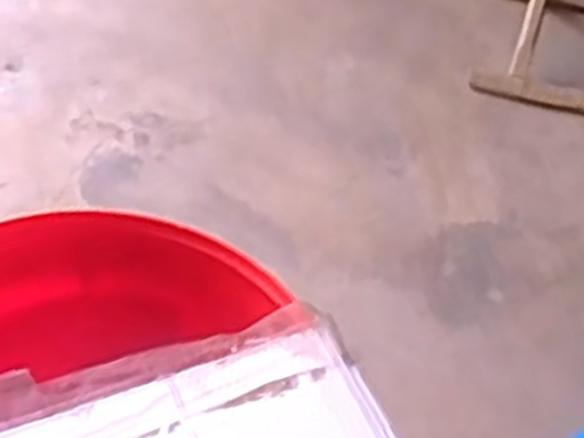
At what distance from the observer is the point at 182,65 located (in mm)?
1181

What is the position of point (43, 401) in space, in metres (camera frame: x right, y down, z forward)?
(-0.128, 0.094, 0.454)

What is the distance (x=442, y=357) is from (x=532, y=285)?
0.144 meters

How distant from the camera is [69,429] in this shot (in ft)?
1.463

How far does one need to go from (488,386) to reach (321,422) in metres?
0.489

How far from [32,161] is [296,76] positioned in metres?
0.370

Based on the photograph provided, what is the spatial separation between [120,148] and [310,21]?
369mm

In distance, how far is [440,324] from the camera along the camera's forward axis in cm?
95.8

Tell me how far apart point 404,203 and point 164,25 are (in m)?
0.436

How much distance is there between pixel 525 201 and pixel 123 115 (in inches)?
19.80

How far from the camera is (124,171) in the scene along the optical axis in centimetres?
104.7

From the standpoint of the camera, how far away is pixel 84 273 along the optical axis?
1.909 ft

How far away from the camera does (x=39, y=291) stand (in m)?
0.571

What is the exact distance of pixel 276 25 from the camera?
4.142 ft

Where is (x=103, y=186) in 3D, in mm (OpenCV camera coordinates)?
(-219, -38, 1032)

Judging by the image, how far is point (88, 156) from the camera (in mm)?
1054

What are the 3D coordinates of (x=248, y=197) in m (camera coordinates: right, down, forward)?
(-0.052, -0.025, 1.052)

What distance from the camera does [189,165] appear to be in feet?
3.494
